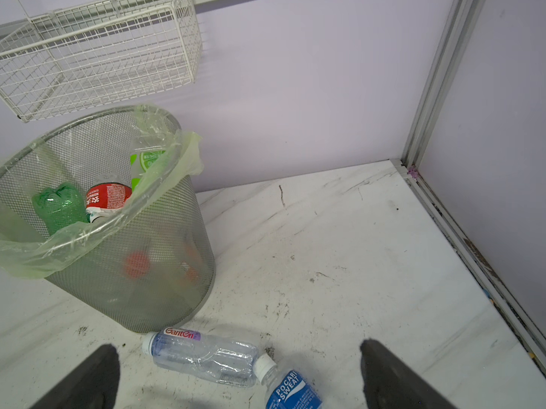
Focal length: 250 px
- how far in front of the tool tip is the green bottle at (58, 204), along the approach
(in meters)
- 0.272 meters
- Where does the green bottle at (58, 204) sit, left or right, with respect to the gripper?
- Left
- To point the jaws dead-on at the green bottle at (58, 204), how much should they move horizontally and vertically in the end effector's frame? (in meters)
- 0.255 meters left; 0.072 meters down
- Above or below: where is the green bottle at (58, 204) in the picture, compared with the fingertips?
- Above
